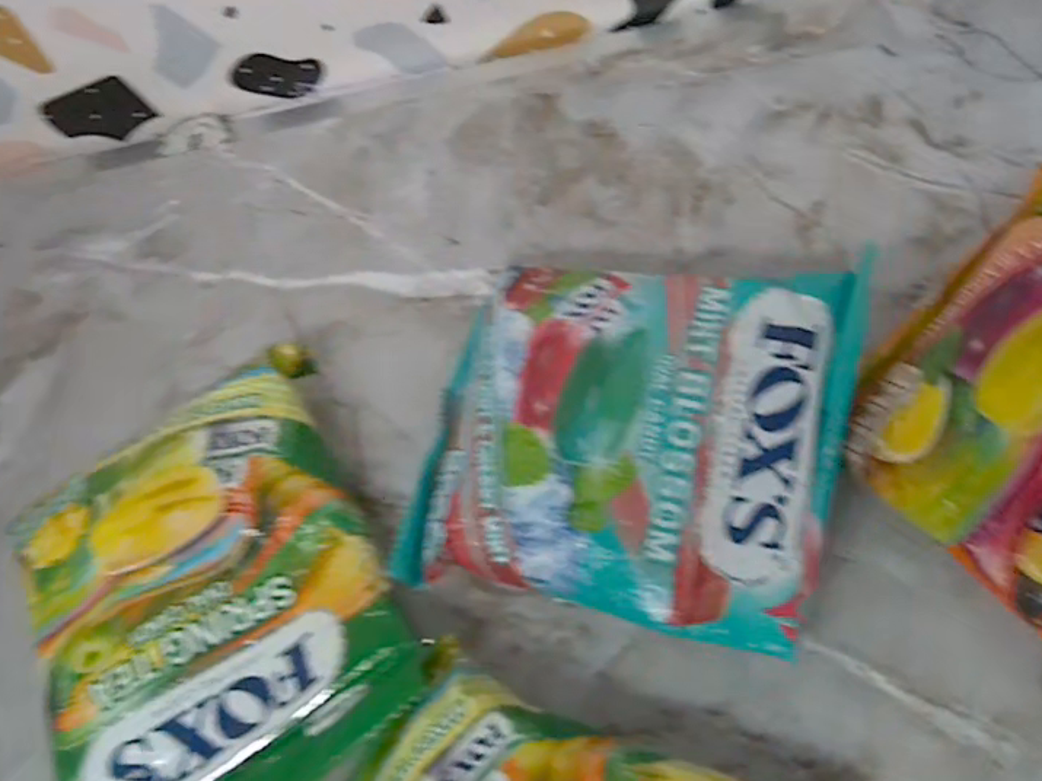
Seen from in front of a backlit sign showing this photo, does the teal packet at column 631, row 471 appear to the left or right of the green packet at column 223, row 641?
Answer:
right
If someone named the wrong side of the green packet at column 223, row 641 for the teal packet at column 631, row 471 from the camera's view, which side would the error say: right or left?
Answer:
left
